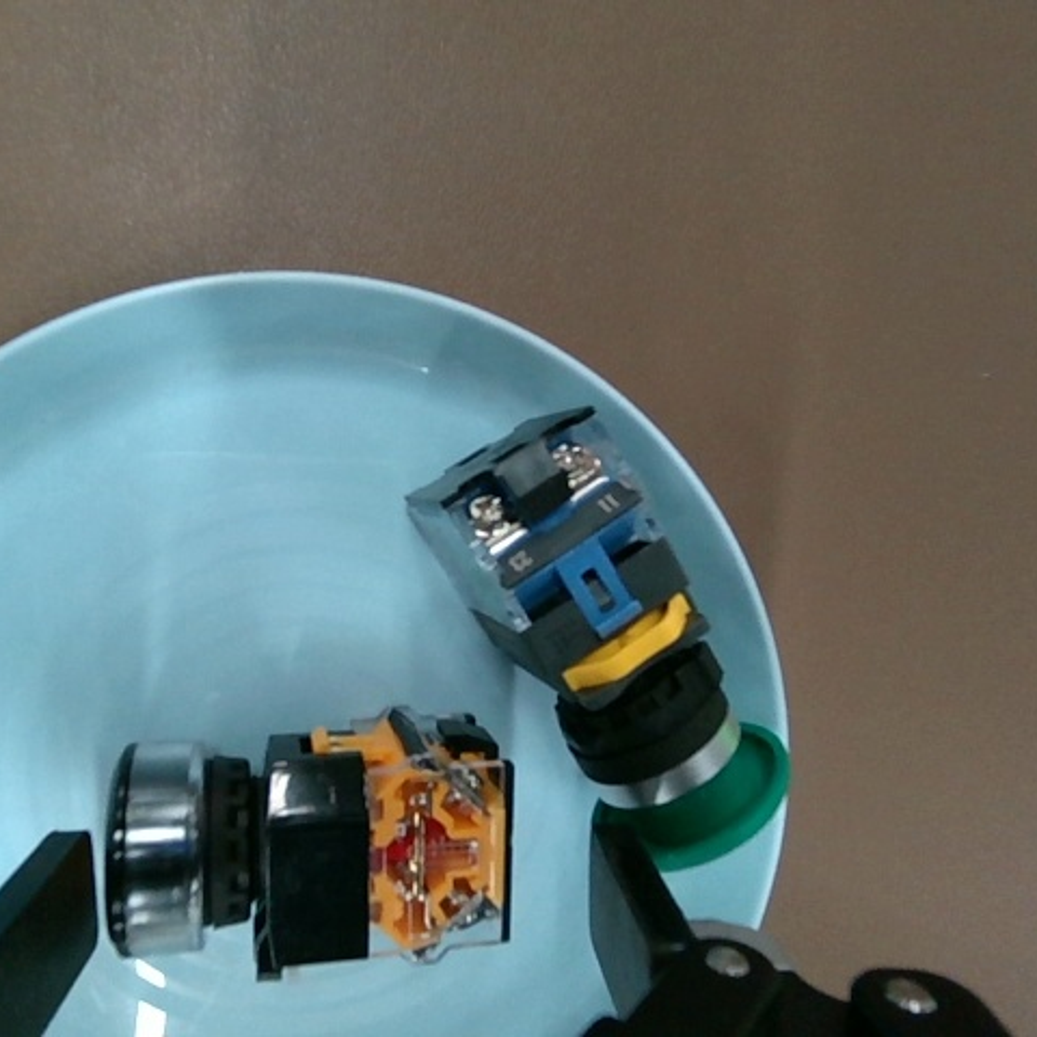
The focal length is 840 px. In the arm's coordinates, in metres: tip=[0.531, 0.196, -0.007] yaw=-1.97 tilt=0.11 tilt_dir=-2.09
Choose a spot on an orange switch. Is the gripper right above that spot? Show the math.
Orange switch: at (351, 854)
Going straight down, the gripper lands at: (347, 844)
Error right in the image ≈ 0.000 m
Error up in the image ≈ 0.011 m
Image right, in the arm's axes = (cos(yaw), sin(yaw)) = (cos(-1.97), sin(-1.97)) = (-0.389, -0.921)
Image up, in the arm's axes = (-sin(yaw), cos(yaw)) = (0.921, -0.389)
Move = error right * image right + error up * image up = 0.000 * (-0.389, -0.921) + 0.011 * (0.921, -0.389) = (0.010, -0.004) m
Target = tip + move = (0.531, 0.196) + (0.010, -0.004) = (0.541, 0.192) m
Length of the move = sqrt(0.010^2 + (-0.004)^2) = 0.011 m
Lined up (within 0.02 m)? 0.011 < 0.02, so yes
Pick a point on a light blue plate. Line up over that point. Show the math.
Light blue plate: at (27, 562)
Going straight down, the gripper lands at: (347, 844)
Error right in the image ≈ -0.058 m
Error up in the image ≈ 0.058 m
Image right, in the arm's axes = (cos(yaw), sin(yaw)) = (cos(-1.97), sin(-1.97)) = (-0.389, -0.921)
Image up, in the arm's axes = (-sin(yaw), cos(yaw)) = (0.921, -0.389)
Move = error right * image right + error up * image up = -0.058 * (-0.389, -0.921) + 0.058 * (0.921, -0.389) = (0.076, 0.031) m
Target = tip + move = (0.531, 0.196) + (0.076, 0.031) = (0.607, 0.227) m
Length of the move = sqrt(0.076^2 + 0.031^2) = 0.082 m
Lined up before moving (within 0.02 m)? 0.082 >= 0.02, so no
